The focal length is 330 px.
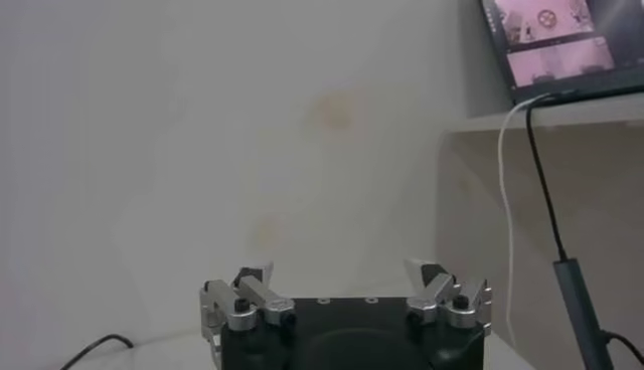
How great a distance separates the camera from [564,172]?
630 millimetres

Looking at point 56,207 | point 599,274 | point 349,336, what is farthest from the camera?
point 599,274

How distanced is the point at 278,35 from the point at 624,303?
2.794 feet

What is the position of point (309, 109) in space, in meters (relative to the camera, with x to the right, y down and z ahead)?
(-0.026, -0.141, 0.570)

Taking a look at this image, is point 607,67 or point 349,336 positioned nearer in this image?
point 349,336

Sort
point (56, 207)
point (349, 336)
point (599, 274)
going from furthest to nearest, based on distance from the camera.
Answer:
point (599, 274) > point (56, 207) > point (349, 336)

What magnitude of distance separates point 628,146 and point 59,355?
3.599 ft

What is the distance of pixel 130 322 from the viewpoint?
22.03 inches

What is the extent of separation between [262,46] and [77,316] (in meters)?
0.545

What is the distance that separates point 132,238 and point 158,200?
0.255 feet

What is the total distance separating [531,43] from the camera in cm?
56.1

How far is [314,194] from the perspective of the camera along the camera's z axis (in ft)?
1.916

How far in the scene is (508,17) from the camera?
56.0 cm

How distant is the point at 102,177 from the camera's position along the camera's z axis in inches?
21.06

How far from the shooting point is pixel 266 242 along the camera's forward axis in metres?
0.580

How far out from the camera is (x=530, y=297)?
647mm

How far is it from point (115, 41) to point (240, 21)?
200 mm

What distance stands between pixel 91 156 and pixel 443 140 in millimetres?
600

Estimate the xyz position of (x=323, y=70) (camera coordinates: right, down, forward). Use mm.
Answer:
(-2, -206, 567)

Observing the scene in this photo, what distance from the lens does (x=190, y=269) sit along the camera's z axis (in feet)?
1.859

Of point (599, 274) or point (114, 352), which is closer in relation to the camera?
point (114, 352)

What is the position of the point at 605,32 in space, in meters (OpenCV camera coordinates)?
(0.488, -0.276, 0.571)
